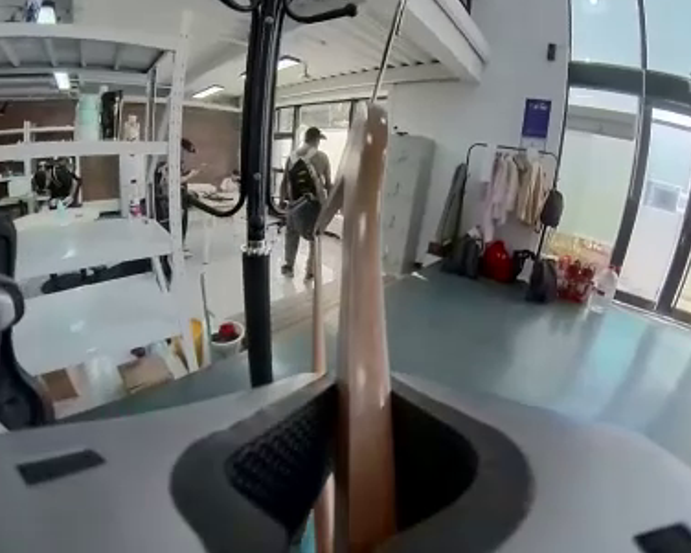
Input: Looking at this photo, what's the depth of the coat rack near (261, 140)?
Output: ~0.40m
Input: How much distance separates the camera from the spot at pixel (487, 203)?
Output: ~2.94m
Input: Tell me the distance from the viewpoint to the spot at pixel (572, 190).
Output: ~2.55m
Input: camera to the spot at pixel (421, 302) distance pls
Output: ~2.55m
Input: Measure how far the spot at pixel (399, 124) and the coat rack near (261, 140) are from each other.
Output: ~3.98m
